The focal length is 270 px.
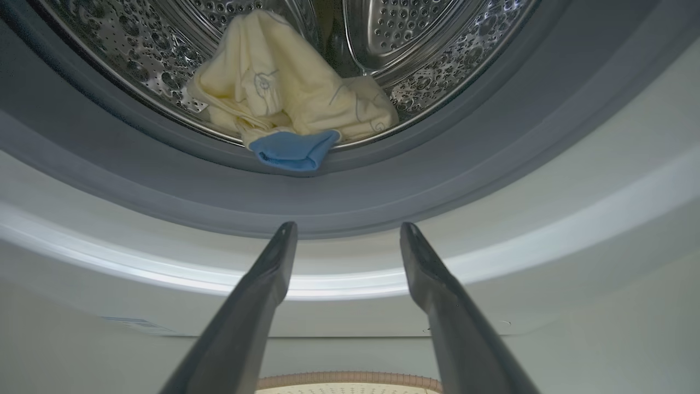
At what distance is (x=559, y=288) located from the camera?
239 millimetres

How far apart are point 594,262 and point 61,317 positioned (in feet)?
2.46

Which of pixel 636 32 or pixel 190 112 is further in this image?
pixel 190 112

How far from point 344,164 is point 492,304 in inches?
8.32

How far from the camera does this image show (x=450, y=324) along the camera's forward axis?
6.7 cm

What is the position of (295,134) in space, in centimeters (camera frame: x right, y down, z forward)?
(-4.7, -4.8, 23.4)

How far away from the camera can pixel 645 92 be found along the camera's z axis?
0.10 meters

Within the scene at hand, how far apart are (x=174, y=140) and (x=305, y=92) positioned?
0.11 metres

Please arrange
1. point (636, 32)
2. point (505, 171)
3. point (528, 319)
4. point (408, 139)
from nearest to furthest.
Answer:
point (636, 32), point (505, 171), point (408, 139), point (528, 319)

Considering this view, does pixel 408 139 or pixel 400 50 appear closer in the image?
pixel 408 139

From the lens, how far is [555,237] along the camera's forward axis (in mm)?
178

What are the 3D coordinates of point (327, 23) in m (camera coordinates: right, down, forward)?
(-0.033, -0.254, 0.407)

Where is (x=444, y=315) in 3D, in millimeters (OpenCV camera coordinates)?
(25, 33, 70)

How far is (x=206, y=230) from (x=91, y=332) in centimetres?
45.7

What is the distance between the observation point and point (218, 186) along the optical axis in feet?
0.61

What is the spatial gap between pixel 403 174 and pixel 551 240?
11.3cm

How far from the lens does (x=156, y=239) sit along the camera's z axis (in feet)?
0.68

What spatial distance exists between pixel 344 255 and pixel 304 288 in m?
0.06

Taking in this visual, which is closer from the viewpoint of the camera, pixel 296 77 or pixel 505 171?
pixel 505 171

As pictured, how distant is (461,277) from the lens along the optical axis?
0.22m

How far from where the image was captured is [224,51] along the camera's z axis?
21.4 cm

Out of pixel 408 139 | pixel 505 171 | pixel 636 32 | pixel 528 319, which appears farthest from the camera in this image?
pixel 528 319

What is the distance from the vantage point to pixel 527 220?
0.581ft
